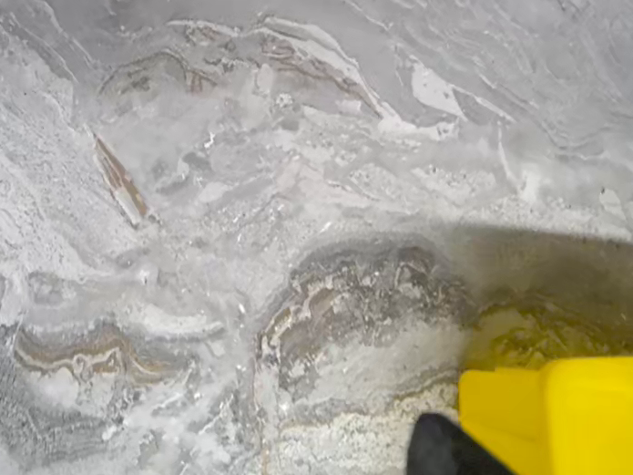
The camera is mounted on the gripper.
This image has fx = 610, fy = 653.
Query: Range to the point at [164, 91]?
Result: That's 12.6 in.
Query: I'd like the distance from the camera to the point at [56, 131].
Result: Around 11.7 in.
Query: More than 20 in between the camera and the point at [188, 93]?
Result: no
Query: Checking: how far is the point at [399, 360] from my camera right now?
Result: Roughly 13.9 in.
